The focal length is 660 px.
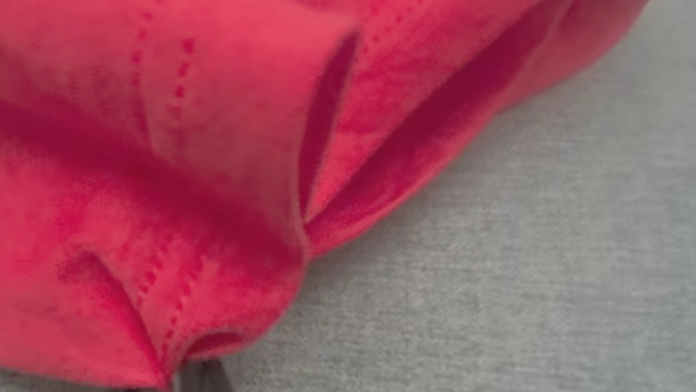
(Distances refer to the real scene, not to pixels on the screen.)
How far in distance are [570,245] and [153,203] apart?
0.068 m

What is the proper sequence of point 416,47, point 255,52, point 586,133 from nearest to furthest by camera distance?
point 255,52
point 416,47
point 586,133

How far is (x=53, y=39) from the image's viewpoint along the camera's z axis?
0.084 meters

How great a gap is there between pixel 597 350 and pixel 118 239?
0.237 ft

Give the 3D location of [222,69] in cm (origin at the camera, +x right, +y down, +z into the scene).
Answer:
(-1.5, -1.5, 8.0)

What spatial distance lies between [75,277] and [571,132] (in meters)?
0.093

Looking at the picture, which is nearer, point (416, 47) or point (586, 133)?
point (416, 47)

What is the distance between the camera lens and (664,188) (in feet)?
0.416

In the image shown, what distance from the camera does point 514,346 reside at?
0.352 ft

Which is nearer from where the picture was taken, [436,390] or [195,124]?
[195,124]

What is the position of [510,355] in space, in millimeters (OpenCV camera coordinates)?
(24, 24, 107)

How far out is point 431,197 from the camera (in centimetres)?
12.7

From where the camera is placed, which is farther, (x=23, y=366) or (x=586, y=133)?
(x=586, y=133)

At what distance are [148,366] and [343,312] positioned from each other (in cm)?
3.6

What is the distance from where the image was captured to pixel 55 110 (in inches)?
3.50

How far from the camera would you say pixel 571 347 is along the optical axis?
4.22 inches

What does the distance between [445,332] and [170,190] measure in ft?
0.159

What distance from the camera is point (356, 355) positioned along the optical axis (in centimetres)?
10.6

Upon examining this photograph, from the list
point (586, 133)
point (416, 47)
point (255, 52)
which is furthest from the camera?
point (586, 133)

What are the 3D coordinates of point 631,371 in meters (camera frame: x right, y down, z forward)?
(0.039, 0.025, 0.105)

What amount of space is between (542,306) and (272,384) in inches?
1.69

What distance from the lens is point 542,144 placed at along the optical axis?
0.135 meters

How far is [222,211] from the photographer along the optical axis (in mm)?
92
